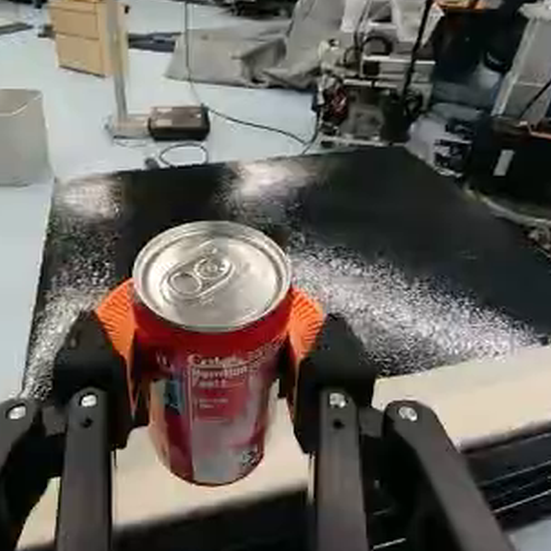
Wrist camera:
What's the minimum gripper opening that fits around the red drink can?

4.9 cm

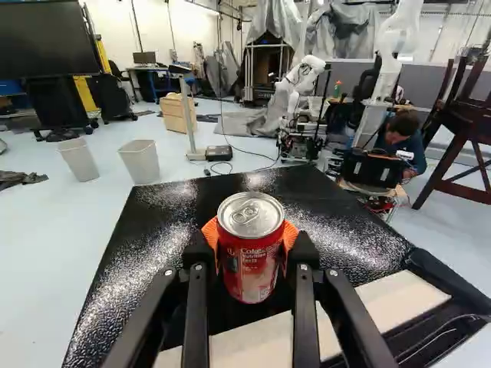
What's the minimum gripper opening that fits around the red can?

4.9 cm

